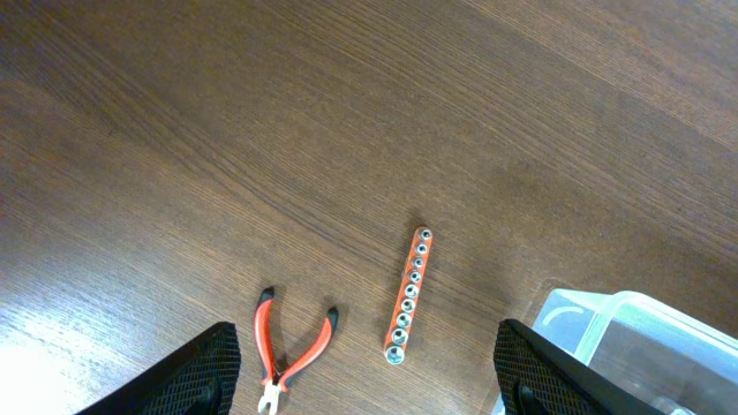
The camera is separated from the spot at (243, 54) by 357 mm.
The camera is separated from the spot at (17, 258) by 333 mm.
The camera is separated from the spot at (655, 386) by 346 mm.
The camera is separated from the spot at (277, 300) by 339 mm.
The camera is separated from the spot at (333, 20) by 363 mm.
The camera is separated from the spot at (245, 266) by 340 mm.
